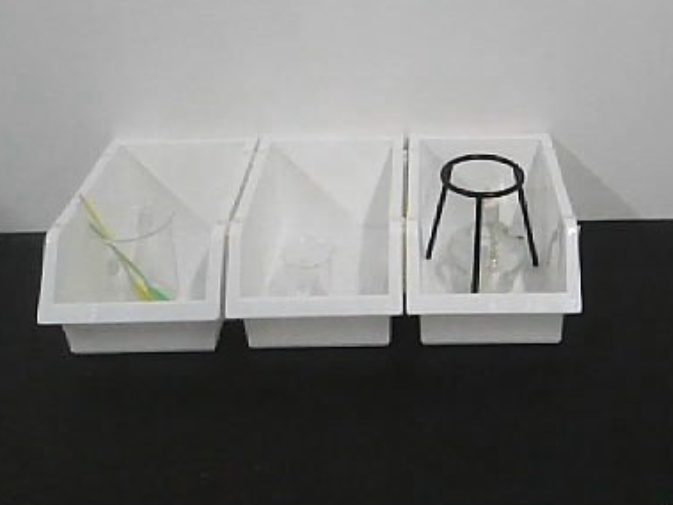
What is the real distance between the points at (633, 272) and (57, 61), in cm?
63.7
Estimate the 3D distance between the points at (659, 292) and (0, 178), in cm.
71.8
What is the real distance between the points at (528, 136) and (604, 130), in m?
0.084
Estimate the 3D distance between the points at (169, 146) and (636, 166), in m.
0.509
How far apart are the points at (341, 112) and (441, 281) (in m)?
0.209
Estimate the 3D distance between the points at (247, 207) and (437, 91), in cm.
24.0
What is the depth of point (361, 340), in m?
0.796
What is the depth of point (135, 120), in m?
0.937
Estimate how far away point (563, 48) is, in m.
0.913
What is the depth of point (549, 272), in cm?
89.5
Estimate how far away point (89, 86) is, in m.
0.921
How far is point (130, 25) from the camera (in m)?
0.892
